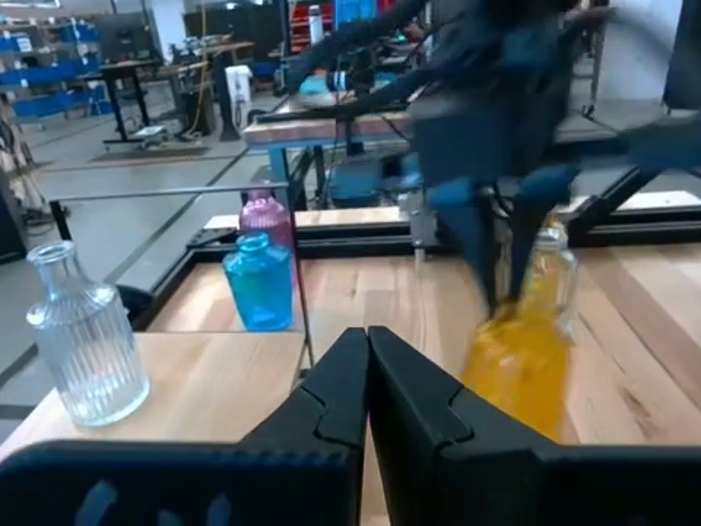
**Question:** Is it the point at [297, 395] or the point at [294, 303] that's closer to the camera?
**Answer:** the point at [297, 395]

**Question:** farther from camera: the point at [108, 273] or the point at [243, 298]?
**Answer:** the point at [108, 273]

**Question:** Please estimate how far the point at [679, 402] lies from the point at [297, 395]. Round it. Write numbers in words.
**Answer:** forty centimetres

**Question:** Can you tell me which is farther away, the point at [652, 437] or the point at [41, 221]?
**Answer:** the point at [41, 221]

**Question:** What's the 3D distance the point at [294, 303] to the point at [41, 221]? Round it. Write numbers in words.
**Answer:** three hundred sixty-nine centimetres

